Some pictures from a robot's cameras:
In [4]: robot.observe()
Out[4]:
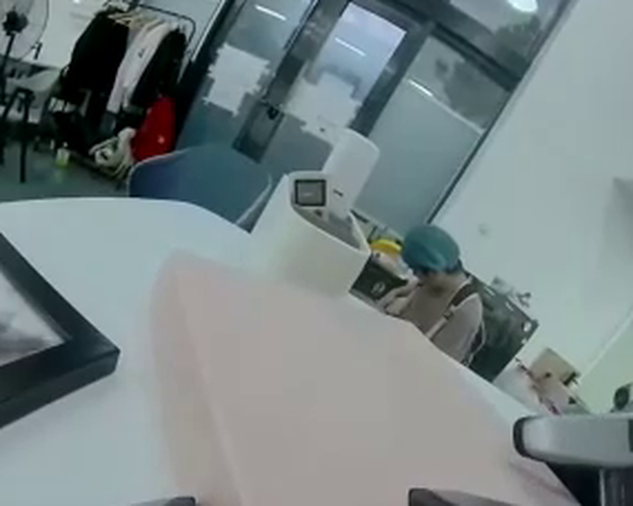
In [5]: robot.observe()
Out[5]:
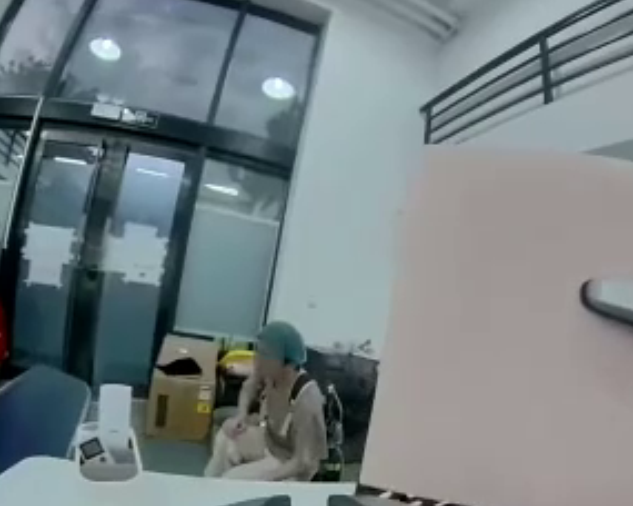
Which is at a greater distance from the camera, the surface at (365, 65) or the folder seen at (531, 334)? Probably the surface at (365, 65).
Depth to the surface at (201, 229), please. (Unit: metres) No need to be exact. Somewhere near 3.2 metres.
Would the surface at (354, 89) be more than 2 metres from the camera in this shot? yes
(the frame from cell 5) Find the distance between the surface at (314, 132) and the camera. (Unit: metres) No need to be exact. About 3.4 metres from the camera.
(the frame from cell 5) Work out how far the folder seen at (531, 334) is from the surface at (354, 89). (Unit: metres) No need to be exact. Estimated: 3.9 metres.
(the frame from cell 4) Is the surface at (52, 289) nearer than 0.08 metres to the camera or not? no
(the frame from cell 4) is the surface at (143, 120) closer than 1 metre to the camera no
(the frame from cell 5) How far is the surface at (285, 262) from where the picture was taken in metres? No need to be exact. Somewhere near 3.2 metres.
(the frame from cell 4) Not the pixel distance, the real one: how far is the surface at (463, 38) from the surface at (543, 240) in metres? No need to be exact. Estimated: 1.9 metres.
